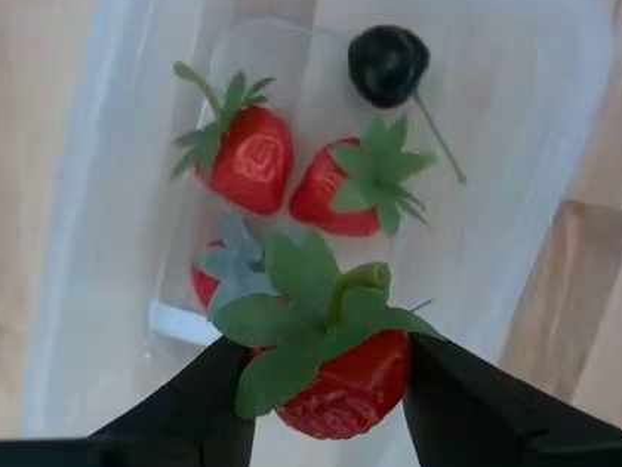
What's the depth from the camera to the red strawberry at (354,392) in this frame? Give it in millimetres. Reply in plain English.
From where the picture was taken, the red strawberry at (354,392) is about 86 millimeters away.
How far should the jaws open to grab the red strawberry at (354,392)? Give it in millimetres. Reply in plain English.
Side to side, the width of the red strawberry at (354,392) is about 14 millimeters.
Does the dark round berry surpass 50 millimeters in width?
no
